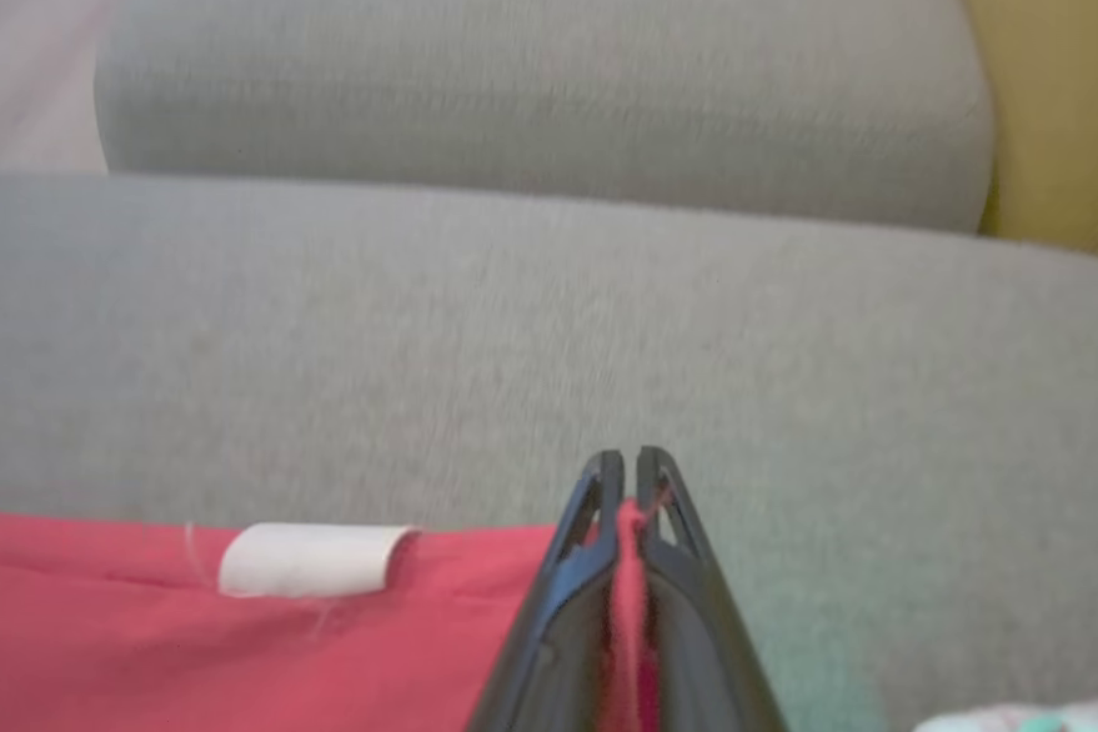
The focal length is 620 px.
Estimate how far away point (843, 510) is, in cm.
16.2
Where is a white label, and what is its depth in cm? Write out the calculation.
Pixel: (312, 557)
Endpoints: (222, 558), (389, 562)
Size in pixels = √((389 - 222)² + (562 - 558)²) = 167 px
Real size ≈ 3.8 cm
Depth = focal length · real size / size in pixels = 620 · 3.8 / 167 = 14.1 cm
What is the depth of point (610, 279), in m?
0.212
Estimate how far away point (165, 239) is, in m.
0.210
